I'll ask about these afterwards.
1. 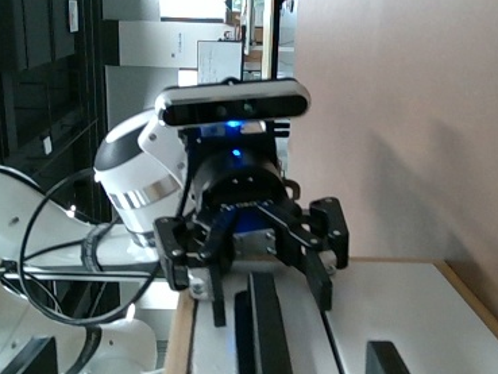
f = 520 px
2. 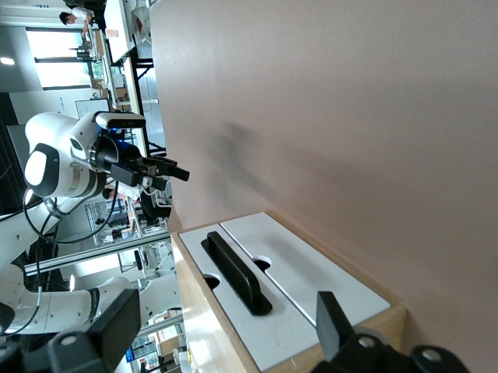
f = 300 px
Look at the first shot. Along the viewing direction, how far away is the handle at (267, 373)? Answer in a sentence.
From where the picture was taken, the handle at (267, 373) is about 22.1 centimeters away.

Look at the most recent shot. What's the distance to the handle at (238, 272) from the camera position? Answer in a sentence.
Measured from the camera, the handle at (238, 272) is 40.4 centimeters away.

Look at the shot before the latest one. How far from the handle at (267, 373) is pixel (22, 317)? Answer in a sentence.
The estimated distance from the handle at (267, 373) to pixel (22, 317) is 67.0 centimeters.

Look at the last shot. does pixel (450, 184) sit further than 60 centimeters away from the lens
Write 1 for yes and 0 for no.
0

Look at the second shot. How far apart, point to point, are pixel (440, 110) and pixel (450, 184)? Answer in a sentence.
A straight line from pixel (440, 110) to pixel (450, 184) would be 7.0 centimeters long.

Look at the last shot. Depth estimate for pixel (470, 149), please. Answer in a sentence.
Pixel (470, 149) sits 26.2 centimeters from the camera.

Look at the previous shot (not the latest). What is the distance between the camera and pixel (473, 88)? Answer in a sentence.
The picture puts pixel (473, 88) at a depth of 37.5 centimeters.

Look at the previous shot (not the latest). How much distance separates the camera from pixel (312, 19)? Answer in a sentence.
Pixel (312, 19) lies at roughly 109.0 centimeters from the camera.

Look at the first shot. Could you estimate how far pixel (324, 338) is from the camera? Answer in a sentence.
Seen from the camera, pixel (324, 338) lies at a depth of 30.8 centimeters.

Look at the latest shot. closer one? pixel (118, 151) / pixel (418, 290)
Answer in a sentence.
Between pixel (118, 151) and pixel (418, 290), the lens is nearest to pixel (418, 290).

